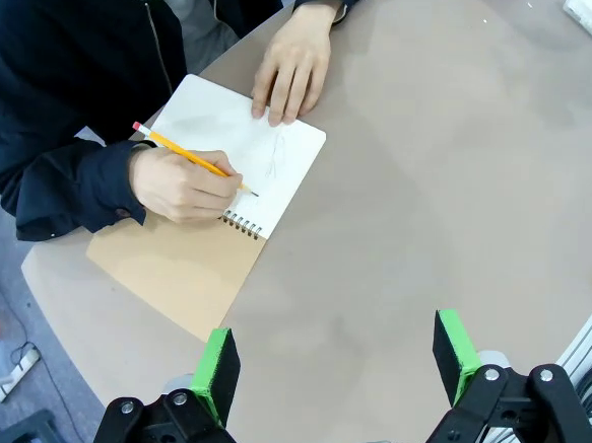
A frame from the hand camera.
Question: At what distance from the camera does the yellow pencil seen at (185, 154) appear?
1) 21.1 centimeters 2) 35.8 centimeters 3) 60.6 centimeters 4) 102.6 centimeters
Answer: 2) 35.8 centimeters

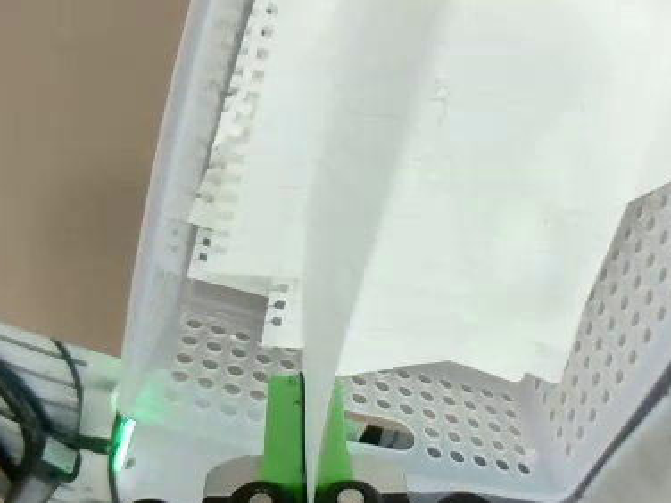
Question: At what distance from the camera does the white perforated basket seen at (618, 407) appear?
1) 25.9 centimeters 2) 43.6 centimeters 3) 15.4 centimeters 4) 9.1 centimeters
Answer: 1) 25.9 centimeters

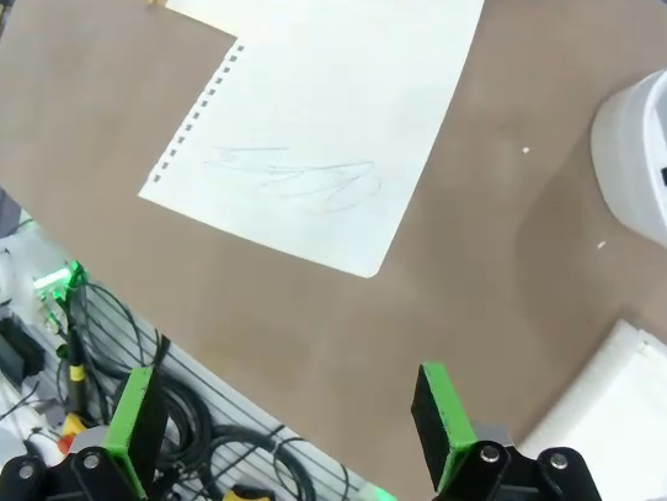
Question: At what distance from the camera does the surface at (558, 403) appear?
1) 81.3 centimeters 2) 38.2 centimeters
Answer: 2) 38.2 centimeters

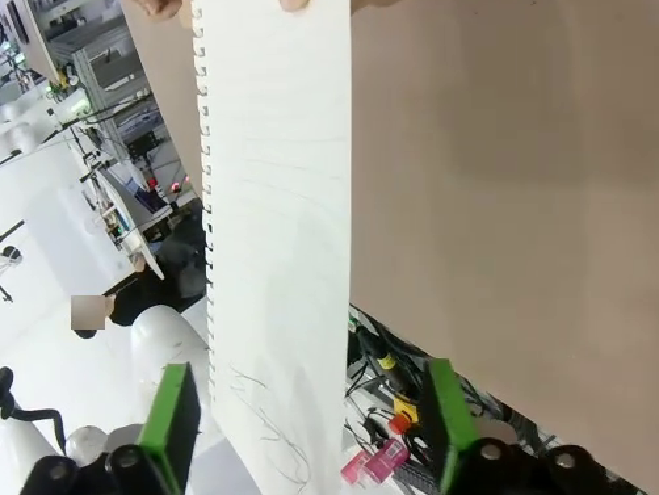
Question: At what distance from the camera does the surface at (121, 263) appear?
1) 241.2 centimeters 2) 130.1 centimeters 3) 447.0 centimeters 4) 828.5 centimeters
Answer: 1) 241.2 centimeters

